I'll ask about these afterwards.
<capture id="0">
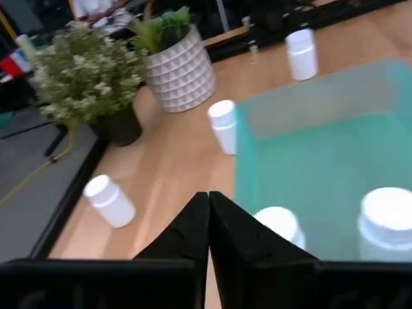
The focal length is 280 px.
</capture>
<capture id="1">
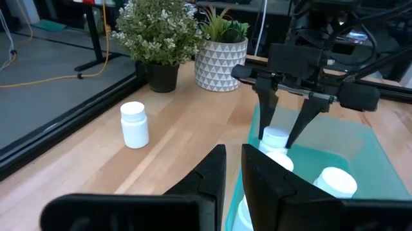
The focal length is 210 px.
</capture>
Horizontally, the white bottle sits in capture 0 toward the left.
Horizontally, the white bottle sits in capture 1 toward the left.
